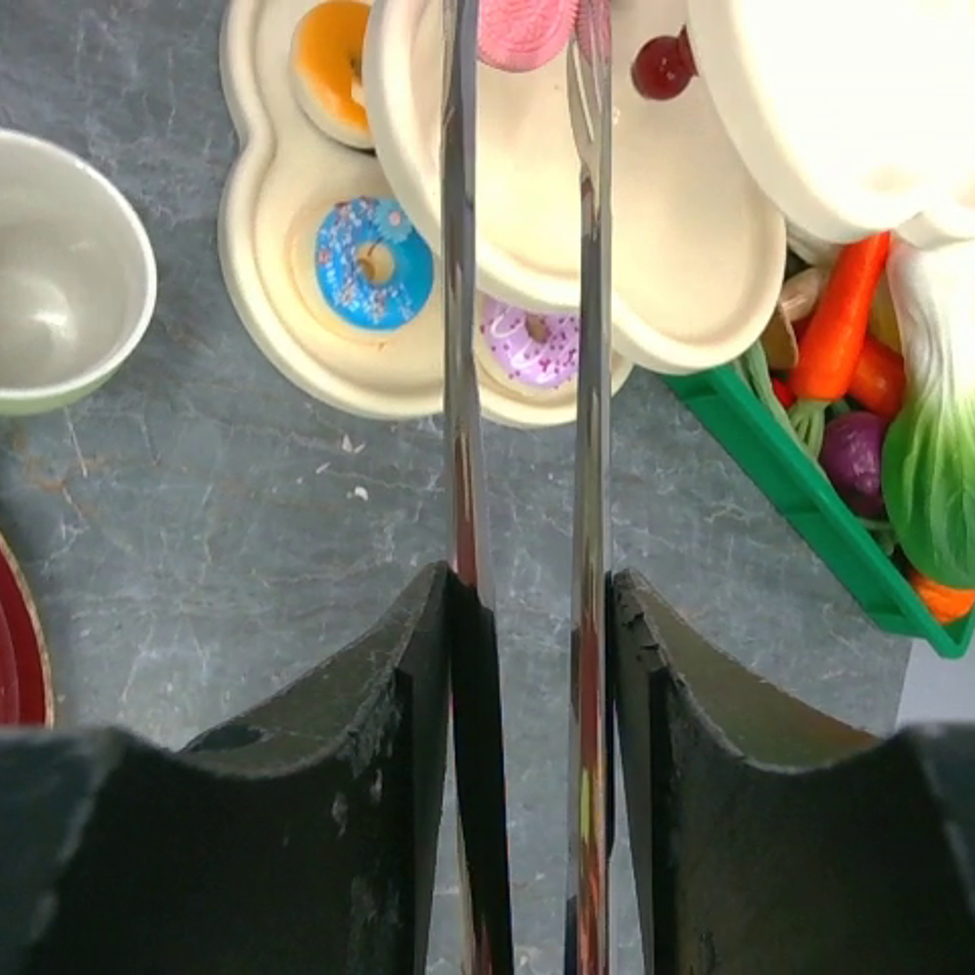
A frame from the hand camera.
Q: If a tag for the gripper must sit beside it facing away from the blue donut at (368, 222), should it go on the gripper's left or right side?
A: right
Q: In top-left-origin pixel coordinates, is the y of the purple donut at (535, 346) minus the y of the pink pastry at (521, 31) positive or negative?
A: positive
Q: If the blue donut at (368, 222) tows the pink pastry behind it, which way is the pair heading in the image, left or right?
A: left
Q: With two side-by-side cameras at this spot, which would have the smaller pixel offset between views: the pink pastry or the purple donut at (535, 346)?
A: the purple donut
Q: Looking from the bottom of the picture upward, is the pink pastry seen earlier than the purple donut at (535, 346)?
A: no
